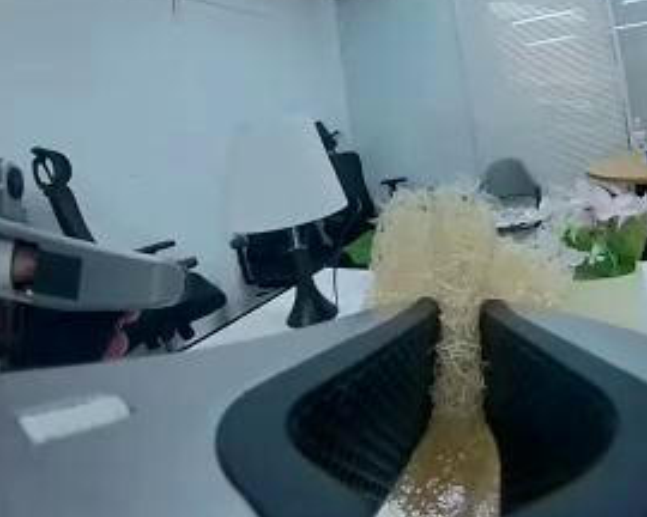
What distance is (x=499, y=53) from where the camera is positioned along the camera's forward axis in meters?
1.949

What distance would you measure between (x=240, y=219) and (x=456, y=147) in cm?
220.1

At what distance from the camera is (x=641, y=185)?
46.42 inches

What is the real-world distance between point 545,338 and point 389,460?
0.169ft

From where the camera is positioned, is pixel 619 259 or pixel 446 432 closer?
pixel 446 432

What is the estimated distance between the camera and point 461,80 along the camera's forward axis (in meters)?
2.203

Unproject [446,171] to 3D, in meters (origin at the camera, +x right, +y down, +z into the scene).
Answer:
(0.878, -0.615, 2.517)

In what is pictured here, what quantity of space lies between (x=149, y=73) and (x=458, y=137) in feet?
6.714

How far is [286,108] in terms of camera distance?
2701 mm

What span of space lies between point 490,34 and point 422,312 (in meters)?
2.587

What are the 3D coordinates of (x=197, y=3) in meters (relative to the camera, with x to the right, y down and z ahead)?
(-0.951, -1.538, 2.092)

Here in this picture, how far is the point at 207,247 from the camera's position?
2.405 m

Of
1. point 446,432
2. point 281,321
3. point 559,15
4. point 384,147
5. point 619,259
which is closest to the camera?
point 446,432

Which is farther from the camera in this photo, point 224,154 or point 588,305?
point 224,154

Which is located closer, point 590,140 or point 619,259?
point 619,259

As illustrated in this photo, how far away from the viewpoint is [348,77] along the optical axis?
111.62 inches

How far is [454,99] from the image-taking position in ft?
7.523

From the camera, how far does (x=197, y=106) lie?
7.354ft

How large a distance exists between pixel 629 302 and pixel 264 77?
2.696 metres

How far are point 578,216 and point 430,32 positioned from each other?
8.099ft

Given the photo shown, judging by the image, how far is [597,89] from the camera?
161.4 centimetres

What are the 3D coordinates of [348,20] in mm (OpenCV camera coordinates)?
(85, -1939, 2648)

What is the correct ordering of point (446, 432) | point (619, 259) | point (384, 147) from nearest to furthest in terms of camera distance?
point (446, 432)
point (619, 259)
point (384, 147)
